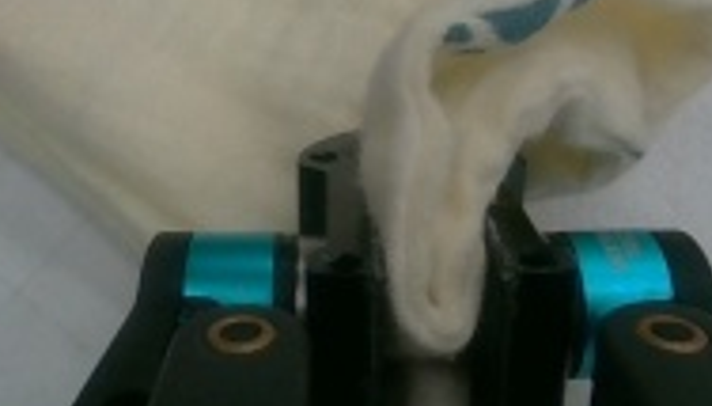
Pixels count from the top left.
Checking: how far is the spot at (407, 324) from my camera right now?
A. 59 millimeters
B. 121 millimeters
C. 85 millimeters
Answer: C
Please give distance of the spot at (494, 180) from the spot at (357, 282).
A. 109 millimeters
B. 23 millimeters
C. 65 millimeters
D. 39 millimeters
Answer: B
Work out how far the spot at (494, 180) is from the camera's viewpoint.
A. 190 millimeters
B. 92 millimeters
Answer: B
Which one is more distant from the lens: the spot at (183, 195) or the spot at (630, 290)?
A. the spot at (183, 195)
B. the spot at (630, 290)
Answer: A
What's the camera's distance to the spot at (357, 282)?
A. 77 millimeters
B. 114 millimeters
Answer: A
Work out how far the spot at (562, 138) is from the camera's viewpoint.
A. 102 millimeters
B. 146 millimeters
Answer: A
